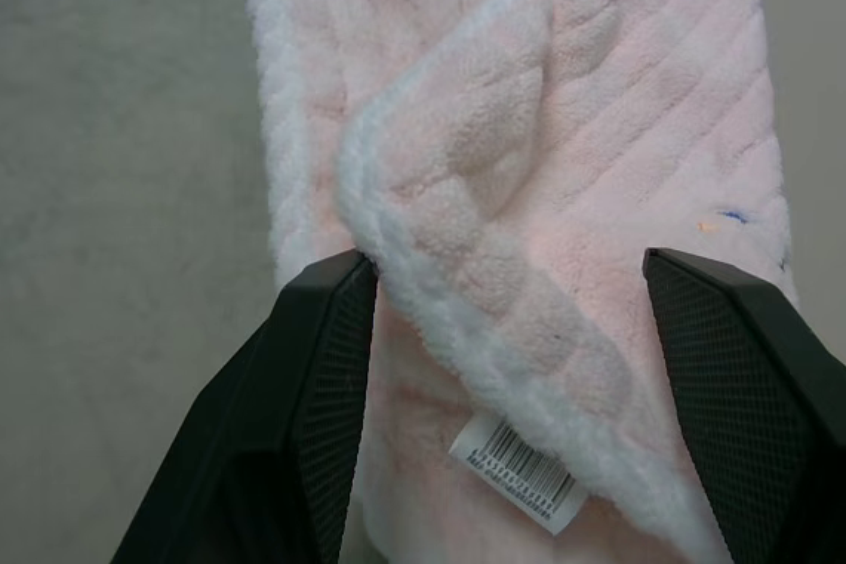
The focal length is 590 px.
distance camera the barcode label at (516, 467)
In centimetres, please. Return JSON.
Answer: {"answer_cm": 9.0}
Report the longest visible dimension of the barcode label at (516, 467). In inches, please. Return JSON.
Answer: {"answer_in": 0.9}
